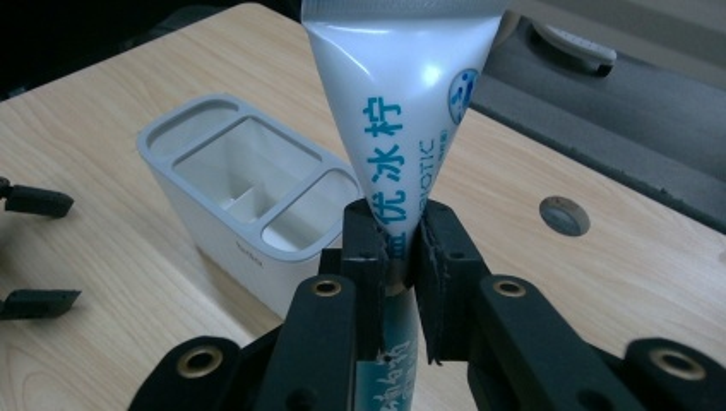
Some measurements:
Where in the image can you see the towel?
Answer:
I can't tell, because I don't see any towel.
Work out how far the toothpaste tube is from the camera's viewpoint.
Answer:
Around 72 millimeters.
